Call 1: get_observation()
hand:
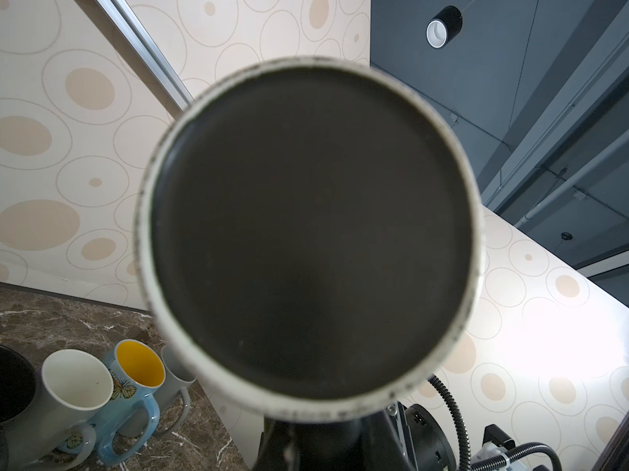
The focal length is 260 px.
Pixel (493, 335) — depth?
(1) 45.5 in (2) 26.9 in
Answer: (2)
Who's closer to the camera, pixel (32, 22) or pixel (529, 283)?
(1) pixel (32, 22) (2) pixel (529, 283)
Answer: (1)
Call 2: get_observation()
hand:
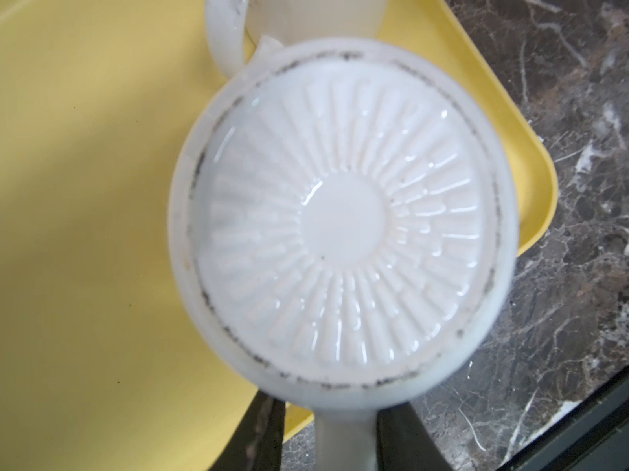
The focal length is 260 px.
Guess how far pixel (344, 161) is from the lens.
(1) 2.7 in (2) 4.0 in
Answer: (1)
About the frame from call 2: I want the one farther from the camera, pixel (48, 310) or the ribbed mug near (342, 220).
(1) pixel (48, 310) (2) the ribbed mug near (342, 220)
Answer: (1)
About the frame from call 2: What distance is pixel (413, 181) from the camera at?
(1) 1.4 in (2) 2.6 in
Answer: (2)
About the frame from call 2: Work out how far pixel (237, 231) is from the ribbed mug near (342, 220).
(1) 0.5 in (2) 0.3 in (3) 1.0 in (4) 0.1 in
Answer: (3)
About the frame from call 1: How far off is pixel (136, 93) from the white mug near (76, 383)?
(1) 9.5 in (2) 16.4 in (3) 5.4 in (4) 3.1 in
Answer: (2)
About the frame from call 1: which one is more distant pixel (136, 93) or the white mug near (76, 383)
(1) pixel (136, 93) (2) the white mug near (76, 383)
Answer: (1)
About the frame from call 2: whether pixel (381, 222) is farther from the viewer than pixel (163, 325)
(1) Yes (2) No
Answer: (2)
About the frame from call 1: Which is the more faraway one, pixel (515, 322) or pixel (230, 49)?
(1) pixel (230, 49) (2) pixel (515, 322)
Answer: (2)
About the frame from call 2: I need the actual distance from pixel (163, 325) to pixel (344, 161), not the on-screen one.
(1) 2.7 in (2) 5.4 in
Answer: (2)
